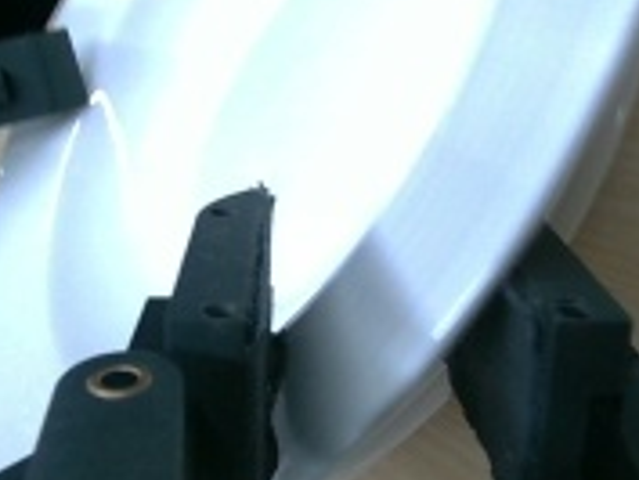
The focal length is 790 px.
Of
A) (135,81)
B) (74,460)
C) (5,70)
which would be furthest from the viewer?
(135,81)

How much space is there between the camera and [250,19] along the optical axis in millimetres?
213

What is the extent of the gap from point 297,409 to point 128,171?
0.15 meters

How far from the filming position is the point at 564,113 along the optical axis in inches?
3.01

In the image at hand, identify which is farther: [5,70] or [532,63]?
[5,70]

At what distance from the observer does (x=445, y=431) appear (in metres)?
0.17

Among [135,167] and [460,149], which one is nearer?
[460,149]

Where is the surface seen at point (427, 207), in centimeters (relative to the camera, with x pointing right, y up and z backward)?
(1.2, 0.4, -8.7)

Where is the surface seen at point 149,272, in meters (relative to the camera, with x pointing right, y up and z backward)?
(-0.046, -0.009, -0.209)

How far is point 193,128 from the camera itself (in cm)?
22.0

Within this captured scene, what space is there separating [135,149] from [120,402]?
16.9 cm

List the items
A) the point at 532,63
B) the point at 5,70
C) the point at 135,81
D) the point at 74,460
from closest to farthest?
the point at 74,460 < the point at 532,63 < the point at 5,70 < the point at 135,81

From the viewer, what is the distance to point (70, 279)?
0.715 ft

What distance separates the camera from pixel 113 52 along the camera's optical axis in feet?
0.78

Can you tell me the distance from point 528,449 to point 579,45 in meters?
0.04

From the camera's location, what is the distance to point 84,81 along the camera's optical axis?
0.717 ft

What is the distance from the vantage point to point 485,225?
0.261 feet

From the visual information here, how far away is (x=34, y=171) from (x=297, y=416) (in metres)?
0.18

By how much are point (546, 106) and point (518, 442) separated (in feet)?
0.11

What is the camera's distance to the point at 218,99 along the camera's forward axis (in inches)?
8.52

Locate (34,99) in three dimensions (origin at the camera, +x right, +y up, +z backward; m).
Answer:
(-0.081, 0.040, -0.217)

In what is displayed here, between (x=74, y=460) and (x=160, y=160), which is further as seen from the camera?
(x=160, y=160)
